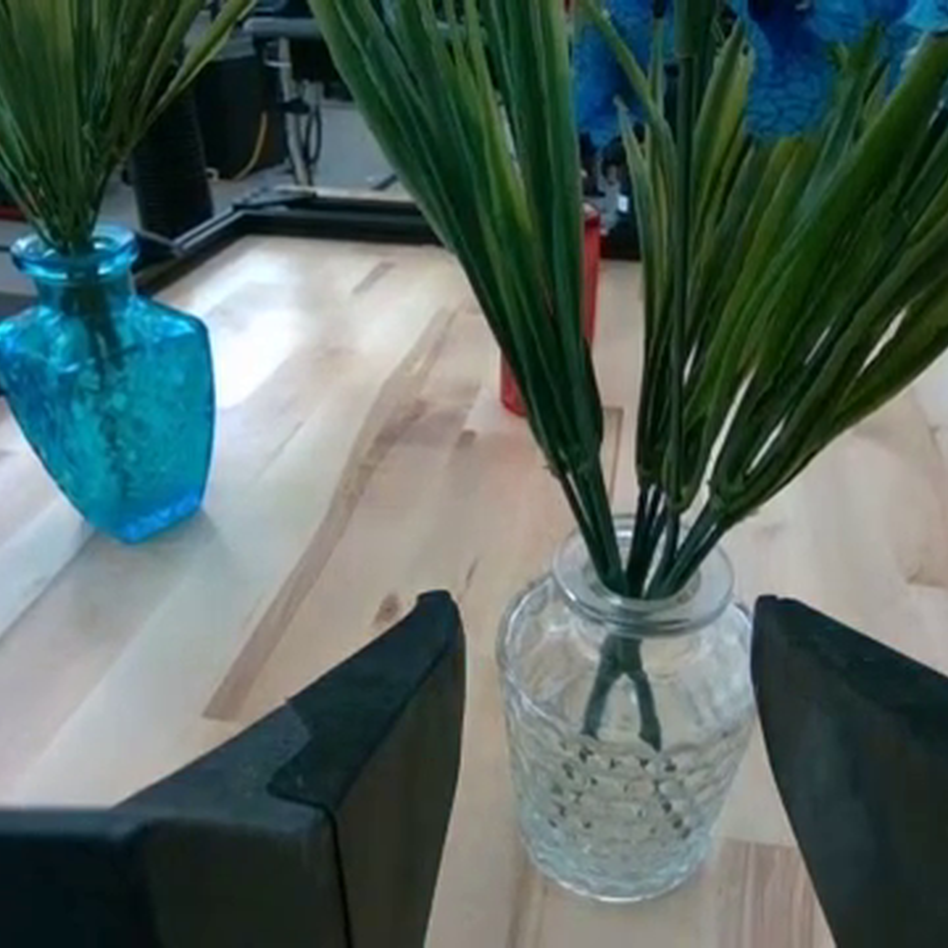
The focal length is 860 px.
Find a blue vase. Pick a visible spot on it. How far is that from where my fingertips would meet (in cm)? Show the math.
Where the fingertips would meet: pixel (613, 631), depth ≈ 11.0 cm
Blue vase: pixel (96, 356), depth ≈ 33.3 cm
Ahead = object depth − fingertip depth = 33.3 − 11.0 = 22.3 cm
Right of the fingertips ≈ -18.2 cm
Down from the fingertips ≈ -6.8 cm
Total distance = √(ahead² + right² + down²) = √(22.3² + (-18.2)² + (-6.8)²) = 29.6 cm
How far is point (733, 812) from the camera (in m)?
0.27
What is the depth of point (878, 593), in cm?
36.3
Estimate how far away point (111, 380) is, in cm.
33.7
